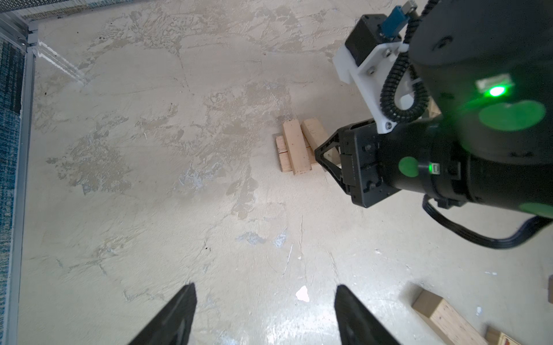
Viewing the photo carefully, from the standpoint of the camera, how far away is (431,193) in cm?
13.6

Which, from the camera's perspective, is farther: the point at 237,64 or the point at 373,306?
the point at 237,64

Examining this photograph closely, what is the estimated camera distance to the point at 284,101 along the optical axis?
0.322m

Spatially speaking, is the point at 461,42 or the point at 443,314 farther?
the point at 443,314

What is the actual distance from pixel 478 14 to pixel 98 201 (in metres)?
0.406

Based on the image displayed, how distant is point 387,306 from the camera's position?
0.252 meters

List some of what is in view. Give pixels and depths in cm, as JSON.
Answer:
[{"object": "tower", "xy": [294, 151], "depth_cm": 27.1}]

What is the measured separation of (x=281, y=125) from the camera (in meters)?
0.312

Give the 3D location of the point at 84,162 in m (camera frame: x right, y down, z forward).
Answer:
(-0.283, -0.006, 0.303)

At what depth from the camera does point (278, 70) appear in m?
0.335

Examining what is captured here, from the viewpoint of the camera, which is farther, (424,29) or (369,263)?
(369,263)

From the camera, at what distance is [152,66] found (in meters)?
0.341

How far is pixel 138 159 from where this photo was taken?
302mm

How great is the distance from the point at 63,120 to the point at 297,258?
42.7 centimetres

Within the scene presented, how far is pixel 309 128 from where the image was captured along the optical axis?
0.285 metres

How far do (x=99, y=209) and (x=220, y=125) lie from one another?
0.212m

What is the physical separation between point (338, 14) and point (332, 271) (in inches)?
16.26

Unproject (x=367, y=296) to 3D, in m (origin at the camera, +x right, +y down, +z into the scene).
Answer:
(0.134, 0.160, 0.255)
